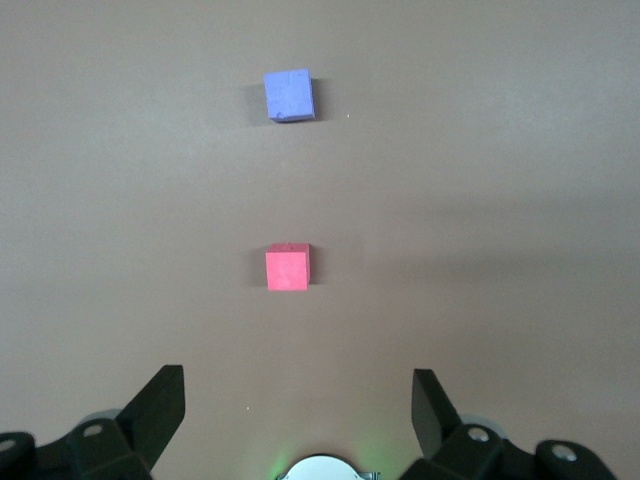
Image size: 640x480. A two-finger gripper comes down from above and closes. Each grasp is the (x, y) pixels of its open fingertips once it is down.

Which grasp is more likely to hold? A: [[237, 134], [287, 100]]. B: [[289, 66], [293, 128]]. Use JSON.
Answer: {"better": "B", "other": "finger_hits_object"}

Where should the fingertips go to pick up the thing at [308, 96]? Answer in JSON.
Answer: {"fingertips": [[262, 100], [320, 94]]}

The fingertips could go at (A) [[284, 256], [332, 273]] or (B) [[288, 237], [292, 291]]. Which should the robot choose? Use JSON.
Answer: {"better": "B", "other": "finger_hits_object"}

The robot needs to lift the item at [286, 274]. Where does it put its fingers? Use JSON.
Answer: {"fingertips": [[263, 265], [315, 264]]}

